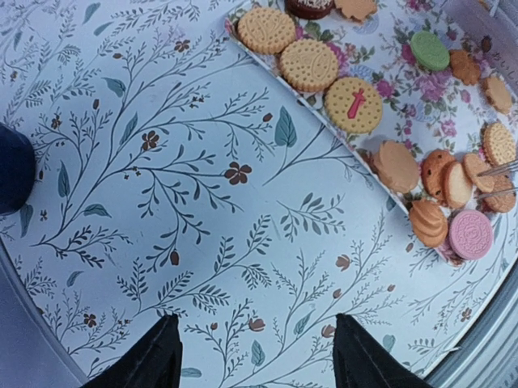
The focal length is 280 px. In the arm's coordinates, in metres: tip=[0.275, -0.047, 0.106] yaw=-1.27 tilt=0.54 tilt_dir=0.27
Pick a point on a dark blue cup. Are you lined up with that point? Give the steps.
Dark blue cup: at (17, 151)
Going straight down, the gripper lands at: (255, 274)
Error right in the image ≈ -0.208 m
Error up in the image ≈ 0.094 m
Image right, in the arm's axes = (cos(yaw), sin(yaw)) = (cos(-1.27), sin(-1.27)) = (0.296, -0.955)
Image up, in the arm's axes = (-sin(yaw), cos(yaw)) = (0.955, 0.296)
Move = error right × image right + error up × image up = -0.208 × (0.296, -0.955) + 0.094 × (0.955, 0.296) = (0.028, 0.226) m
New position = tip + move = (0.275, -0.047) + (0.028, 0.226) = (0.303, 0.179) m
Length of the move = √(0.028² + 0.226²) = 0.228 m
Lined up (within 0.02 m)? 0.228 ≥ 0.02, so no
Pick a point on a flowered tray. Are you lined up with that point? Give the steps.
Flowered tray: at (432, 112)
Going straight down, the gripper lands at: (255, 274)
Error right in the image ≈ 0.159 m
Error up in the image ≈ 0.132 m
Image right, in the arm's axes = (cos(yaw), sin(yaw)) = (cos(-1.27), sin(-1.27)) = (0.296, -0.955)
Image up, in the arm's axes = (-sin(yaw), cos(yaw)) = (0.955, 0.296)
Move = error right × image right + error up × image up = 0.159 × (0.296, -0.955) + 0.132 × (0.955, 0.296) = (0.173, -0.113) m
New position = tip + move = (0.275, -0.047) + (0.173, -0.113) = (0.448, -0.160) m
Length of the move = √(0.173² + (-0.113)²) = 0.207 m
Lined up (within 0.02 m)? 0.207 ≥ 0.02, so no
